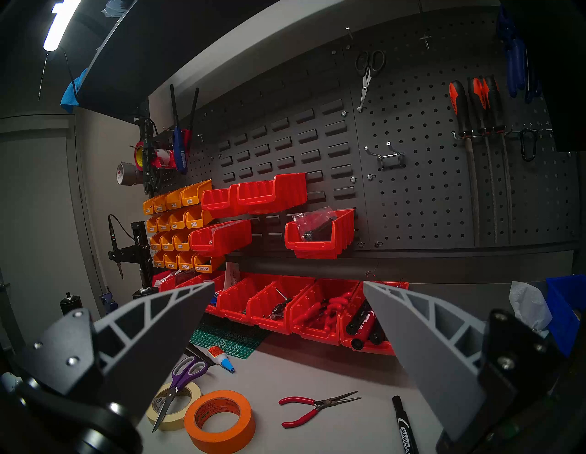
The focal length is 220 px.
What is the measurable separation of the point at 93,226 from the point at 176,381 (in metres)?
2.226

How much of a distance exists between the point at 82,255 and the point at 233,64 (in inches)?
87.30

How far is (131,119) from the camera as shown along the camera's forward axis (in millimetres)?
919

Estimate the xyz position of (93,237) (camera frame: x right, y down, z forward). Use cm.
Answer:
(-190.3, 12.0, 191.7)

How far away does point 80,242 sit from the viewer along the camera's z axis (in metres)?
1.795

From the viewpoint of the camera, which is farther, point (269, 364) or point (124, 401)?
point (269, 364)

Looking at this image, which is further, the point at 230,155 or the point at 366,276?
the point at 230,155

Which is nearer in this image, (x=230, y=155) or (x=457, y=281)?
(x=457, y=281)

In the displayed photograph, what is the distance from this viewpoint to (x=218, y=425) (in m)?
0.334

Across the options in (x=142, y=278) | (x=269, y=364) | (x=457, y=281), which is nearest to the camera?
(x=457, y=281)

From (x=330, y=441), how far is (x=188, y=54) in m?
1.061

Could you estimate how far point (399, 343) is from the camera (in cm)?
8.2

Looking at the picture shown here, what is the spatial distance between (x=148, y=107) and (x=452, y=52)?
1202 millimetres

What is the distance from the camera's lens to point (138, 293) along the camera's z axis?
50.9cm

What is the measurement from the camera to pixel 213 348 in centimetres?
54.0

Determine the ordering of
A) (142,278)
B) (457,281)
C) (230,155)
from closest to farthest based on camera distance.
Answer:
(457,281) < (230,155) < (142,278)

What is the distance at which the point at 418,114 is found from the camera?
0.413 metres

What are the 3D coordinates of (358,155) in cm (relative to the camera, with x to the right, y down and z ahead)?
(15.7, -15.8, 49.0)

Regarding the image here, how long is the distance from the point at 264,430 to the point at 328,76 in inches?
28.50

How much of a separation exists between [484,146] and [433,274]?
0.276 m

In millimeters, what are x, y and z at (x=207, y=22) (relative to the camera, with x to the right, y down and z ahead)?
(-232, -574, 529)

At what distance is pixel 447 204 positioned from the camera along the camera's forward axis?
0.414 meters

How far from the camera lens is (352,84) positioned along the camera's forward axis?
0.468 meters
